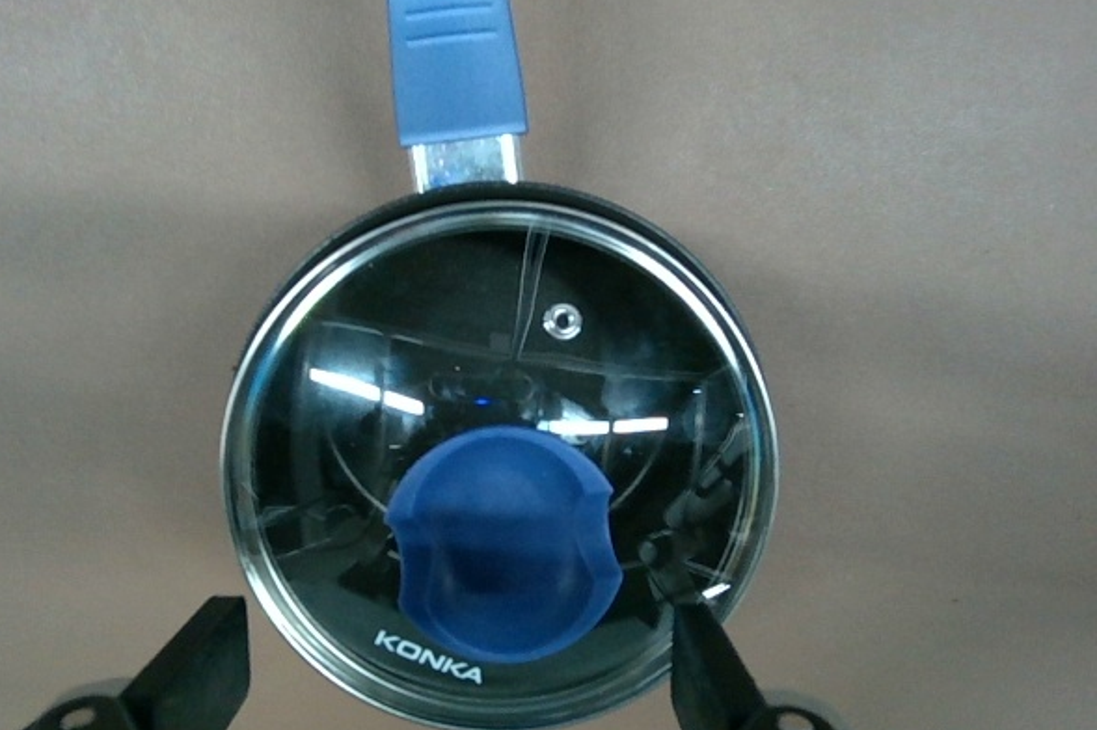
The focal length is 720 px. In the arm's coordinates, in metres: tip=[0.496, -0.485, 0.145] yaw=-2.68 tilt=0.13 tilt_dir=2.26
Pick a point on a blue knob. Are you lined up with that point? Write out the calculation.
Blue knob: pixel (505, 540)
Going straight down, the gripper lands at: (463, 605)
Offset right in the picture ≈ 0.011 m
Offset up in the picture ≈ 0.016 m
Picture right, in the arm's axes = (cos(yaw), sin(yaw)) = (cos(-2.68), sin(-2.68)) = (-0.895, -0.445)
Picture up, in the arm's axes = (-sin(yaw), cos(yaw)) = (0.445, -0.895)
Move = offset right × picture right + offset up × picture up = 0.011 × (-0.895, -0.445) + 0.016 × (0.445, -0.895) = (-0.003, -0.019) m
New position = tip + move = (0.496, -0.485) + (-0.003, -0.019) = (0.493, -0.504) m
Distance to move = √((-0.003)² + (-0.019)²) = 0.019 m
Lined up (within 0.02 m)? 0.019 < 0.02, so yes
